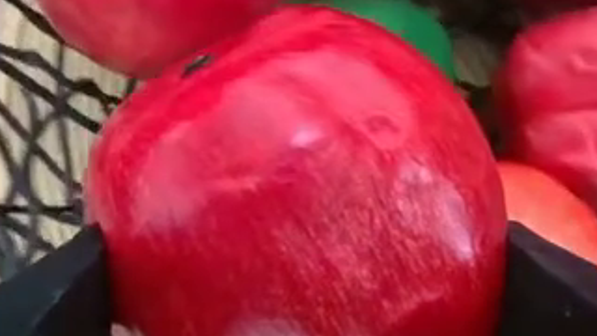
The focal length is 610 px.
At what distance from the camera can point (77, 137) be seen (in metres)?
0.254

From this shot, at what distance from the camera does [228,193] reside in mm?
88

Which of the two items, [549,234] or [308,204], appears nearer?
[308,204]

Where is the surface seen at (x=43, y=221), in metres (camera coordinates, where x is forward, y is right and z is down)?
(0.247, -0.108, 0.023)

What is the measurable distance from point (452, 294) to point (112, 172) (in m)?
0.056

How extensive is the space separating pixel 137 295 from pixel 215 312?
1.5cm

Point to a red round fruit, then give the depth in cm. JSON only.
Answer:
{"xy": [297, 210], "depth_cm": 8.7}

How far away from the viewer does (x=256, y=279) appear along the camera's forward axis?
0.088 metres

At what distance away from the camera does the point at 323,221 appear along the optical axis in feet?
0.287

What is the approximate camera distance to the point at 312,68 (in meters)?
0.093

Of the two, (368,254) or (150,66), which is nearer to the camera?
(368,254)

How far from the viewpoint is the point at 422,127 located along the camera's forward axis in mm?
93

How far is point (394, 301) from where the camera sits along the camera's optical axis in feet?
0.294

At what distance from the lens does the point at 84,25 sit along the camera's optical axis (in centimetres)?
16.0

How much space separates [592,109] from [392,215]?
127 mm

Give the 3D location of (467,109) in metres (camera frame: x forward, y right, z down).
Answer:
(0.103, 0.027, -0.010)

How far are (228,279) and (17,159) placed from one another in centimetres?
19.8

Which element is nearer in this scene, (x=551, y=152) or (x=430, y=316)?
(x=430, y=316)
